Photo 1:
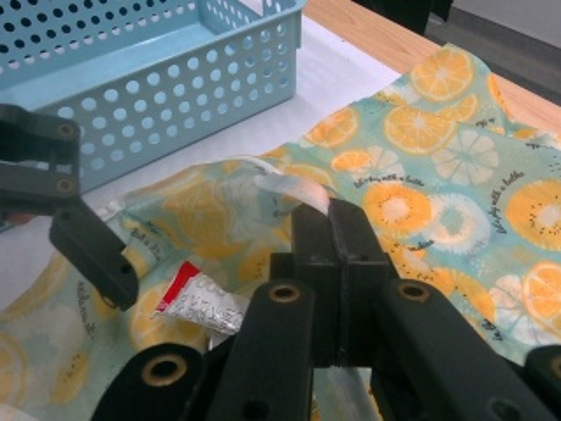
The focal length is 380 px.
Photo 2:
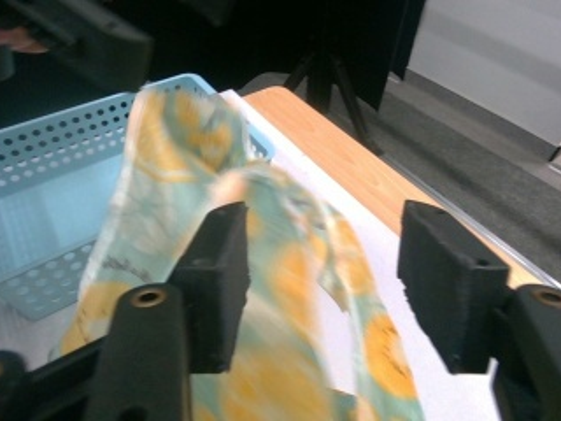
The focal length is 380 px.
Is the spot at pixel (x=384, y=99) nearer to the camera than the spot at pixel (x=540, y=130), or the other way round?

The spot at pixel (x=540, y=130).

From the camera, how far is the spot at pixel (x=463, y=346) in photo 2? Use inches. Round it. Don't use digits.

Three inches.

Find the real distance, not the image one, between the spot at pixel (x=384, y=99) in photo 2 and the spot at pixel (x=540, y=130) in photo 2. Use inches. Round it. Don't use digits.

Twenty-six inches.

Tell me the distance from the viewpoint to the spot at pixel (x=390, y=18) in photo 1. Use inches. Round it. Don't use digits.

Fifty-five inches.

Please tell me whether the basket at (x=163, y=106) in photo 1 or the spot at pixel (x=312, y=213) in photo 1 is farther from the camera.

The basket at (x=163, y=106) in photo 1.

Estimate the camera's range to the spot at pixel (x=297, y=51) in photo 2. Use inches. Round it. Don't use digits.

Sixty-nine inches.

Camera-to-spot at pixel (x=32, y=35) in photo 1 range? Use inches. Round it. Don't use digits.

Fifteen inches.

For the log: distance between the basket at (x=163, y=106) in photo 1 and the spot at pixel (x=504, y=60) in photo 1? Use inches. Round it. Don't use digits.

Sixty-two inches.

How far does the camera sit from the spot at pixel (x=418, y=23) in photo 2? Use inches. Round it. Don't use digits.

Sixty-six inches.

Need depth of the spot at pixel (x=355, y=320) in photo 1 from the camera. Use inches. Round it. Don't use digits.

Three inches.

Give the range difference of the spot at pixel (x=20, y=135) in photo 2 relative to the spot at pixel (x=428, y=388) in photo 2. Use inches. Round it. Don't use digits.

Four inches.

